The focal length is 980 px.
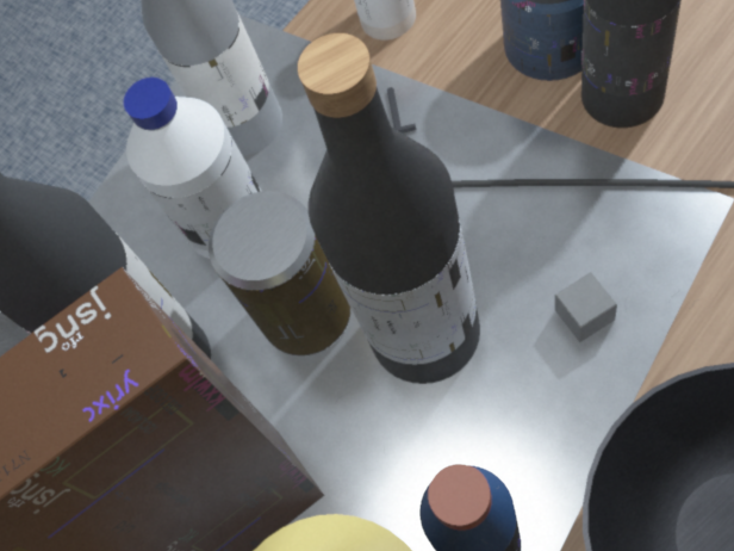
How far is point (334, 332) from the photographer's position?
66.1 cm

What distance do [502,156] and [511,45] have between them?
0.268 ft

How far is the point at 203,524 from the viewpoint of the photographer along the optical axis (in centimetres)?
53.9

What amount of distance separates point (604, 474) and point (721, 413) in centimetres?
8.4

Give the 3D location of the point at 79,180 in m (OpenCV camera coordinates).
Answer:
(-0.473, -0.156, 1.603)

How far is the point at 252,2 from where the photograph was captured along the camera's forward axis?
169.6 centimetres

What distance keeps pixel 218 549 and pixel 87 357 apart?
22.0cm

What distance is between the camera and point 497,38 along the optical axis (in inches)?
29.98

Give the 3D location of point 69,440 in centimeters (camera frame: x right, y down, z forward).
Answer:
(-12.0, 6.7, 39.2)

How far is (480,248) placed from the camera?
2.256ft

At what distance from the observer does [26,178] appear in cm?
162.5

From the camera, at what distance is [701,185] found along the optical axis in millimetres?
673

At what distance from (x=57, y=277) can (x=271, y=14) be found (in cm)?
125.4

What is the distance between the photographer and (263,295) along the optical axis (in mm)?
579

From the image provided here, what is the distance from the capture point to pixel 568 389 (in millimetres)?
634

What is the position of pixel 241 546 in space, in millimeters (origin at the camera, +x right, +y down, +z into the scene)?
(-78, 169, 604)
